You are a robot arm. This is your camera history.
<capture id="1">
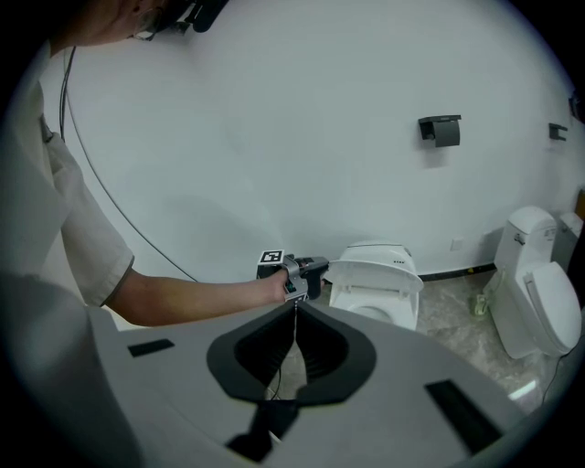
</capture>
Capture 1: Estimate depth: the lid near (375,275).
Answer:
59.1 cm.
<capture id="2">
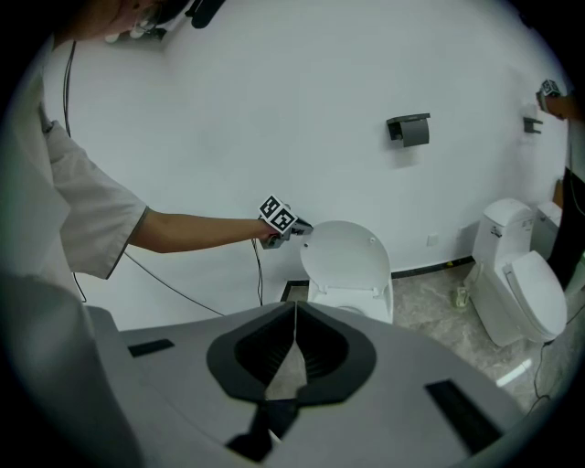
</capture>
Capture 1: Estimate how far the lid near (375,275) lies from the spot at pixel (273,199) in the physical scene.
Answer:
77.8 cm.
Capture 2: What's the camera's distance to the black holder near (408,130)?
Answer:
38.7 cm.
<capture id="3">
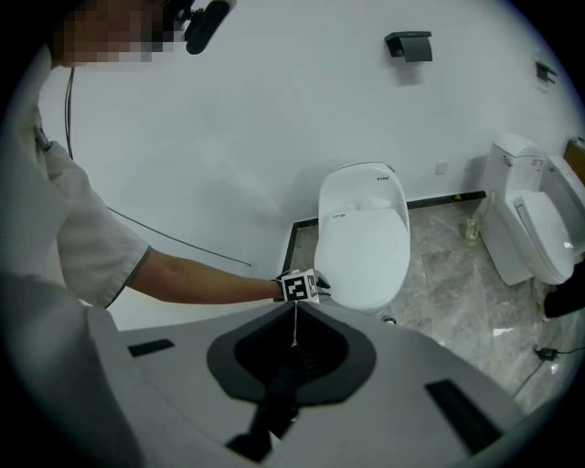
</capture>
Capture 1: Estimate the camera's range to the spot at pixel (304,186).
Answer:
80.8 cm.
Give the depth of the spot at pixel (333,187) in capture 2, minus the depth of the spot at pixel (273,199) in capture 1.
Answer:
-22.4 cm.
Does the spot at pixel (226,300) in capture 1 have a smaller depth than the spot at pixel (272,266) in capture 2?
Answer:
Yep.
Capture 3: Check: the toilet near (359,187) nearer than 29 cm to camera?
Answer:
Nope.
